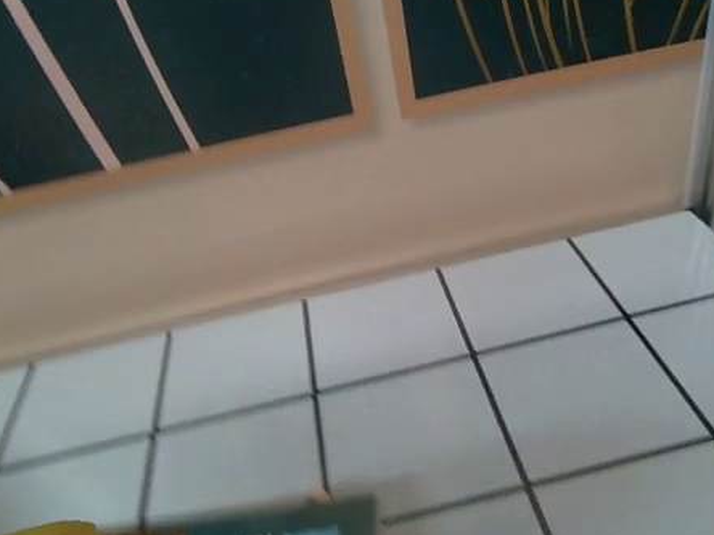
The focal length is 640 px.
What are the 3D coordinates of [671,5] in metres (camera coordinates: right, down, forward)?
(0.211, -0.175, 0.423)

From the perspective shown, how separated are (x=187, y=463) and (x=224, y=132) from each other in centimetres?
21.3

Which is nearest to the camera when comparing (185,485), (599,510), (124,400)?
(599,510)

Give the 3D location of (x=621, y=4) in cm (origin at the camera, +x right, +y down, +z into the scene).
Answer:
(17.5, -17.4, 41.9)

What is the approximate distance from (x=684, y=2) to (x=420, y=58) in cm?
18.2

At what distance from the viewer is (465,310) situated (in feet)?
1.38

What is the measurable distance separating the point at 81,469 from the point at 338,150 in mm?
260

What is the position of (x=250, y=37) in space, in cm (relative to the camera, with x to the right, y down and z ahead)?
(-6.4, -13.9, 40.4)

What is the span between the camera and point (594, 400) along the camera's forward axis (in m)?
0.34

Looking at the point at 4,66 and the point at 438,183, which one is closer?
the point at 4,66

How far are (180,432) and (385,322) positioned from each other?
5.79 inches

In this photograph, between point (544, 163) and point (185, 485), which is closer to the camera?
point (185, 485)

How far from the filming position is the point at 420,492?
0.31 metres

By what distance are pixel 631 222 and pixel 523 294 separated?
4.70 inches

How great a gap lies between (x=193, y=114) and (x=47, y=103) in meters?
0.09

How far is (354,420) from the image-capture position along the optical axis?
1.189 feet

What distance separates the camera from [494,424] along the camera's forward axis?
338 mm

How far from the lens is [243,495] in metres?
0.34

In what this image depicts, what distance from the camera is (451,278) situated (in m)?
0.45

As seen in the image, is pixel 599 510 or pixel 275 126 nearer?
pixel 599 510

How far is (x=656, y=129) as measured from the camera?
46.9 cm

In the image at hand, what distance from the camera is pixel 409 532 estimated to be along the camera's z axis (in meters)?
0.30

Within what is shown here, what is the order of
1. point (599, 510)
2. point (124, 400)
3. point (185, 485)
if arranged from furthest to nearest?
1. point (124, 400)
2. point (185, 485)
3. point (599, 510)
